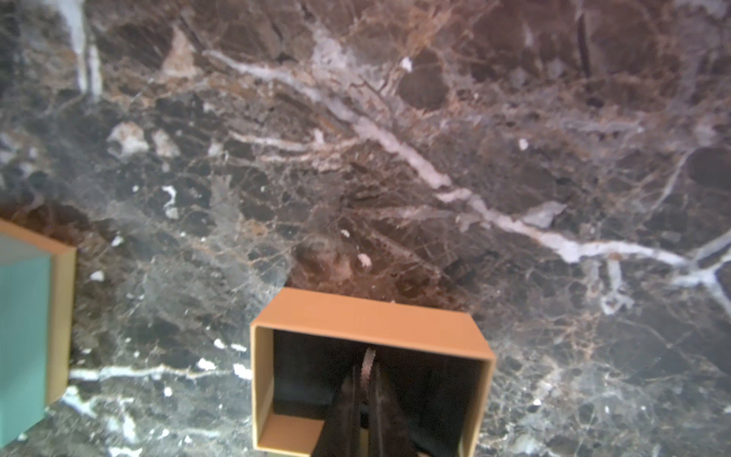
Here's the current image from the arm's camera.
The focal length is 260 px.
Query: Please report the distance between the lens and the point at [613, 230]. A rough figure will do.
Result: 91 millimeters from the camera.
Query: Quick one: depth of the point at [278, 227]? A rough figure will do.
Result: About 101 millimeters from the camera.
Query: What's the 3D distance the point at [538, 442] to the point at [613, 230]? A rough figure will do.
Result: I'd say 91 millimeters.
Query: How far into the scene is the point at [287, 267], counting from the camera? A rough figure will do.
Result: About 105 millimeters from the camera.
Query: I need the actual distance from the point at [174, 85] to the point at [278, 227], not the on-screen one. A rough figure will do.
Result: They're about 60 millimeters apart.
